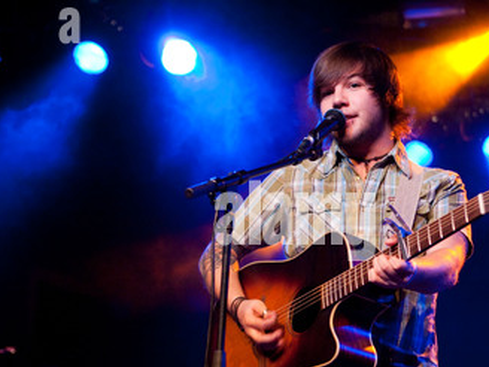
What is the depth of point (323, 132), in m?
2.518
